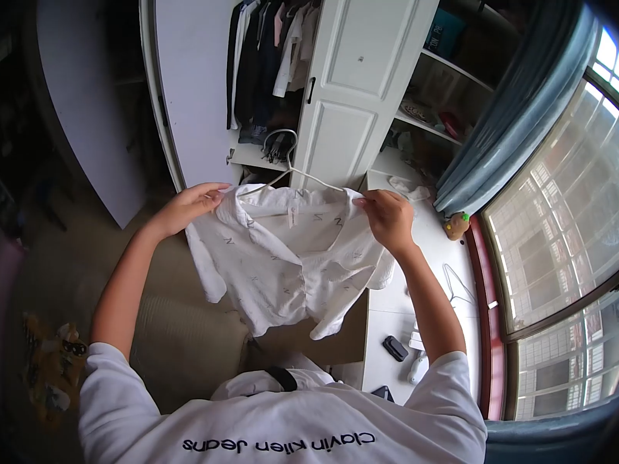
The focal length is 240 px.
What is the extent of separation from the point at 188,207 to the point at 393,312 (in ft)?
2.603

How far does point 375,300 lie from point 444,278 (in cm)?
42.9

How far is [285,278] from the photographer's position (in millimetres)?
592

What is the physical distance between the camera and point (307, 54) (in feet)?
2.866

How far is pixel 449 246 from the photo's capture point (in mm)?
1109

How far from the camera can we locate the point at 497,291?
2.891ft

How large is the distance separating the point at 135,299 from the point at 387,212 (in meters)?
0.409

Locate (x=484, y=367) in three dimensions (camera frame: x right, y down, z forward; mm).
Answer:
(782, 599, 706)

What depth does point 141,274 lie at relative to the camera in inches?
11.34

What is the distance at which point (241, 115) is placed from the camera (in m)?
1.085

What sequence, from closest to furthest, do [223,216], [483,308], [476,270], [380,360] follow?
[223,216], [380,360], [483,308], [476,270]

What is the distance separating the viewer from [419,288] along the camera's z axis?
0.351 metres

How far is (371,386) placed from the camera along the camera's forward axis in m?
0.681

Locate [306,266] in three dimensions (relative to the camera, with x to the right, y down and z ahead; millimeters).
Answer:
(-7, 77, 520)

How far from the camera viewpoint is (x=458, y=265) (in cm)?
103.6

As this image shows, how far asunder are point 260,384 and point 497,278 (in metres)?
1.186

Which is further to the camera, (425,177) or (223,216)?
(425,177)

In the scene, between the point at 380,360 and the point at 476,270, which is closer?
the point at 380,360

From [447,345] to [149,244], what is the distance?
49.4 cm

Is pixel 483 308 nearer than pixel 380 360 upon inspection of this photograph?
No

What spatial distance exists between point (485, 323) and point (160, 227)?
1.231m

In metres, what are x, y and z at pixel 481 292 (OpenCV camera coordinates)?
(0.842, 0.297, 0.910)

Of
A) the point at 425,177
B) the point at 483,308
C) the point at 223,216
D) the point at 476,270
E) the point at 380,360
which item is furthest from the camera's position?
the point at 425,177
